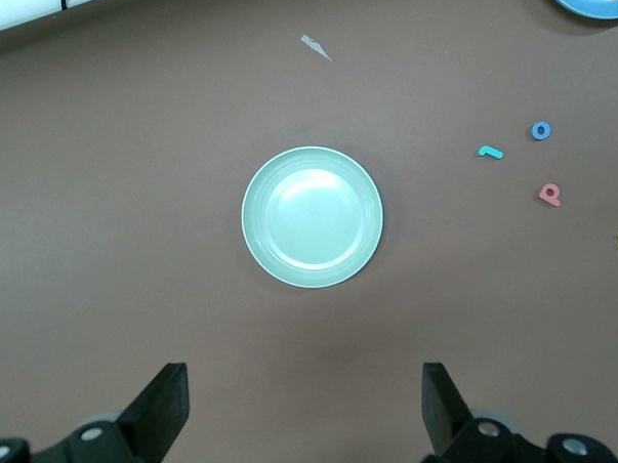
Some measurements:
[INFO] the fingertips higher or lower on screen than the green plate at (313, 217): lower
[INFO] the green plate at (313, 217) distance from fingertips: 412 mm
